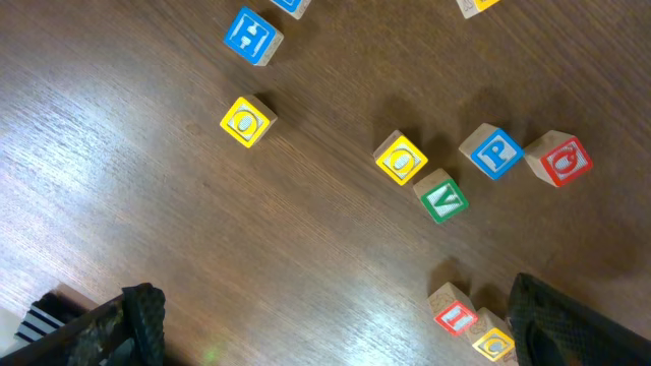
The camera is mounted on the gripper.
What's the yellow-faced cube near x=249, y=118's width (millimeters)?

33 millimeters

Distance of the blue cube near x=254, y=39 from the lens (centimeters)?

24.2 centimeters

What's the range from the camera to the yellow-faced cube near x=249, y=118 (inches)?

10.3 inches

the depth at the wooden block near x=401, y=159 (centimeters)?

26.2 centimeters

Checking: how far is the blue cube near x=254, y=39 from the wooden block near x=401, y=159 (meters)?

0.143 meters

